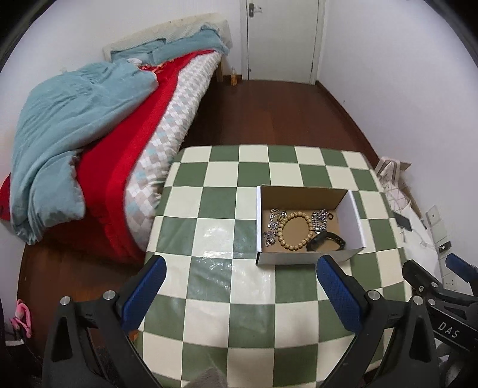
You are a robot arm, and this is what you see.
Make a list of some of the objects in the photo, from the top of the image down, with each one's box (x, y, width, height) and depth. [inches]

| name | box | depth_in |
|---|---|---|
| bed | [45, 14, 186, 250] | 13.9 |
| red blanket | [50, 50, 163, 213] | 14.2 |
| white cardboard box | [256, 186, 110, 79] | 11.6 |
| wooden bead bracelet | [277, 211, 37, 40] | 12.7 |
| black wristband | [306, 232, 39, 19] | 11.0 |

